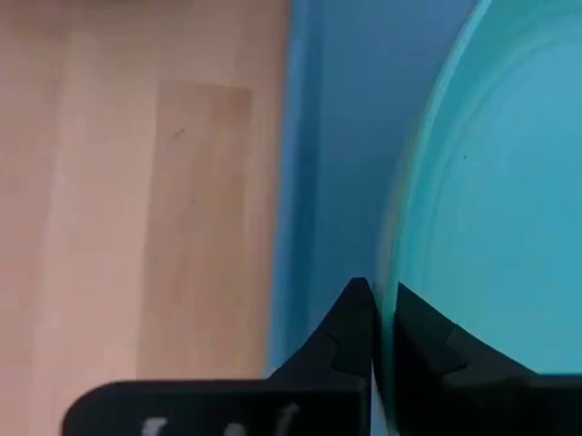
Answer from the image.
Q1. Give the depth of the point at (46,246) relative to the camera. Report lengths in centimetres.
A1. 18.2 centimetres.

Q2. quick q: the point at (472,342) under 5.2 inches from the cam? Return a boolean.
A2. True

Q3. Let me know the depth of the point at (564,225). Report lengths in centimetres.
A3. 12.4 centimetres.

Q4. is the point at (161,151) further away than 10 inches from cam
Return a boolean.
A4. False

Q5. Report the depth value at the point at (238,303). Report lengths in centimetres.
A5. 18.9 centimetres.

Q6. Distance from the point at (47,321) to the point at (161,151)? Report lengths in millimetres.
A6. 89 millimetres.

